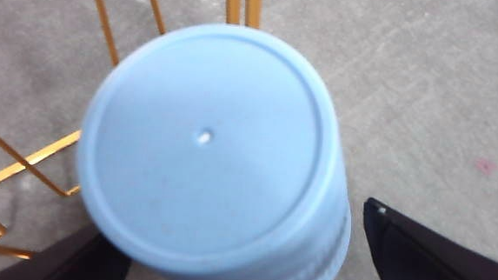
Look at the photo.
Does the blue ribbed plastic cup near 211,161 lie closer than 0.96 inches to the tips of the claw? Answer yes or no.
no
